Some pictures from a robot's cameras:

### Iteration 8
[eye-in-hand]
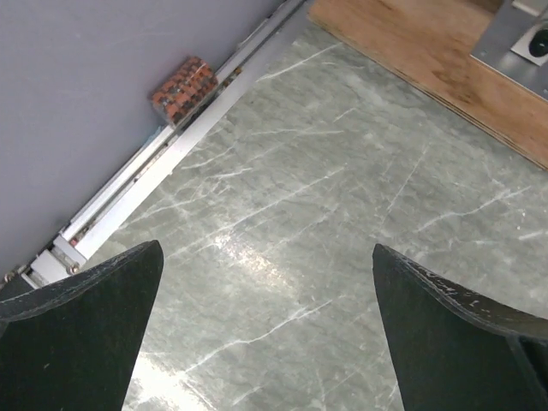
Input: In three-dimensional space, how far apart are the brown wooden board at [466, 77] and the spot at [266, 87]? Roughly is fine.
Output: 21 centimetres
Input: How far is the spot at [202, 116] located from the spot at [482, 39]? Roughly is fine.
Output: 31 centimetres
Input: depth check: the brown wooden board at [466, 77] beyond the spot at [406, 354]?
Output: yes

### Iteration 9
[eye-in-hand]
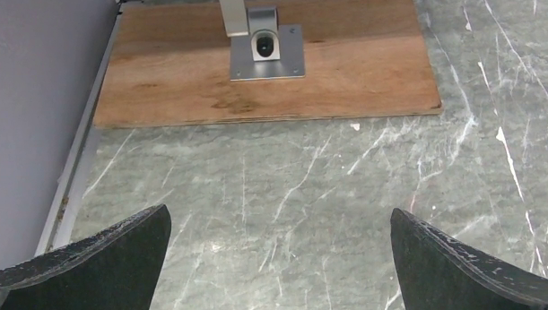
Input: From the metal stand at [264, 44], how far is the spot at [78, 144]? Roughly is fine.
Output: 28 centimetres
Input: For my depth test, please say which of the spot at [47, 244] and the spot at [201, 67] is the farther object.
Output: the spot at [201, 67]
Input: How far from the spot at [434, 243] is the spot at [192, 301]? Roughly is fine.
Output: 33 centimetres
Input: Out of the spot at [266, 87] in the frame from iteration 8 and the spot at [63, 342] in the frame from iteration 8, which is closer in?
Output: the spot at [63, 342] in the frame from iteration 8

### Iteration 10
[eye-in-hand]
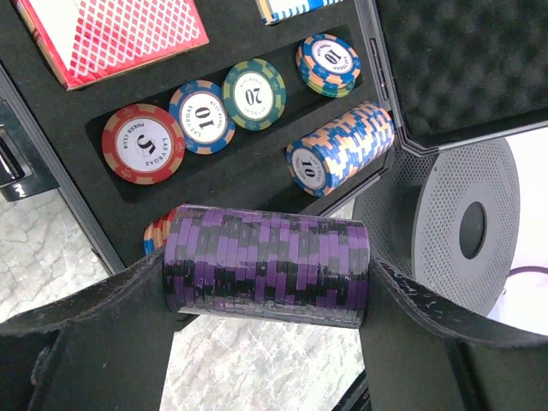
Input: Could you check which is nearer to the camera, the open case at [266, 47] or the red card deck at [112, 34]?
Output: the red card deck
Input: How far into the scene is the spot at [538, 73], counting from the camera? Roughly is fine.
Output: 25 centimetres
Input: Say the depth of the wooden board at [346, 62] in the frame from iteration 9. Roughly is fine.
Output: 53 centimetres
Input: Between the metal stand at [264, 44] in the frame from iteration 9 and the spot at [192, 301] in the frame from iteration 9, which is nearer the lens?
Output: the spot at [192, 301] in the frame from iteration 9

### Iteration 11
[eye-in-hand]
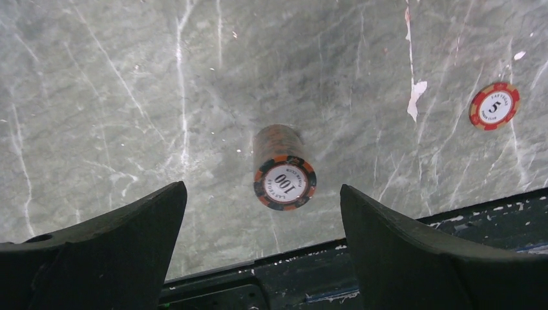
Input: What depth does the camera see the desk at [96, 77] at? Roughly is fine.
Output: 21 centimetres

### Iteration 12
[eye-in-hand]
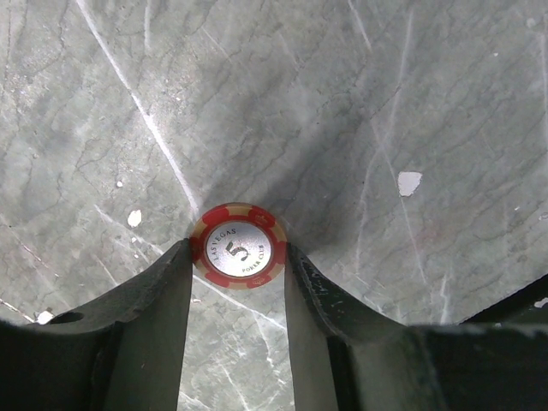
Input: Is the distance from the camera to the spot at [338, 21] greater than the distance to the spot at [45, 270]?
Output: no
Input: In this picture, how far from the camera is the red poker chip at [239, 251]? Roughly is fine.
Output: 14 centimetres
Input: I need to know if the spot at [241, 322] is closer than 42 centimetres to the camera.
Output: yes
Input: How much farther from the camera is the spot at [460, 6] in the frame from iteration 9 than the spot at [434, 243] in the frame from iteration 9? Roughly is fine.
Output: 48 centimetres

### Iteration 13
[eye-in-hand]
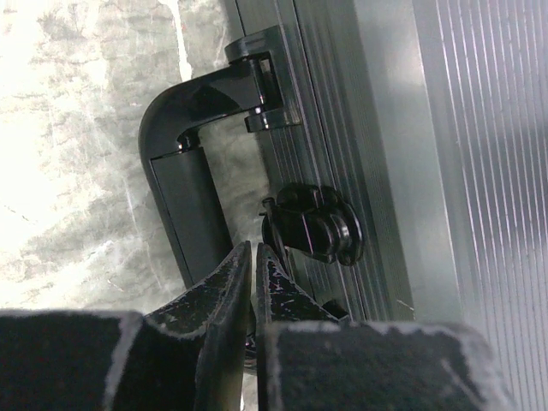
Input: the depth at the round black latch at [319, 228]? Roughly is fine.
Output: 14 centimetres
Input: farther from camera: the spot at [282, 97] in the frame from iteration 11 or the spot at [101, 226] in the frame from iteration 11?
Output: the spot at [282, 97] in the frame from iteration 11
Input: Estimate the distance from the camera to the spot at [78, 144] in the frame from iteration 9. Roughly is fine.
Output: 52 centimetres
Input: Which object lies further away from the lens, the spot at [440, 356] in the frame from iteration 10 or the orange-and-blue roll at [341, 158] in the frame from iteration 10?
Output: the orange-and-blue roll at [341, 158] in the frame from iteration 10
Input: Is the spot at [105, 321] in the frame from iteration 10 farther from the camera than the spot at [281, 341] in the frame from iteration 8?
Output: no
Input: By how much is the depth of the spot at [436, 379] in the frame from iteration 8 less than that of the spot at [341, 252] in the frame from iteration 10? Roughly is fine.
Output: 3 centimetres
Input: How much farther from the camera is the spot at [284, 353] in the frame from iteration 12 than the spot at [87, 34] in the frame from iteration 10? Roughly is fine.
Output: 4 centimetres
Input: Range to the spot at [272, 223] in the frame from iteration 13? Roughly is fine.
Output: 16 centimetres
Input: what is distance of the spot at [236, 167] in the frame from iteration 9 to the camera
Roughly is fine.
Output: 46 centimetres
